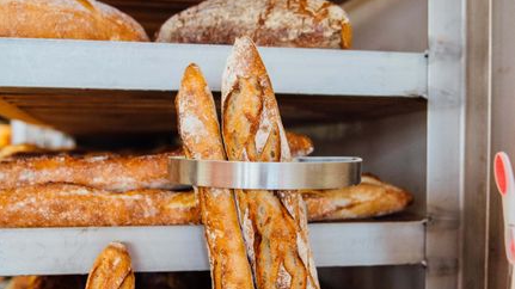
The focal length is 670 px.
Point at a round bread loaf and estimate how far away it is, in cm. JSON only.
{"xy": [261, 22], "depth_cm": 110.6}
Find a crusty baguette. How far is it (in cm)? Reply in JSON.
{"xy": [280, 250], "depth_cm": 86.2}
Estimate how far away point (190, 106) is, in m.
0.87
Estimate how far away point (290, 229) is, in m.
0.86
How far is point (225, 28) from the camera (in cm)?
111.7
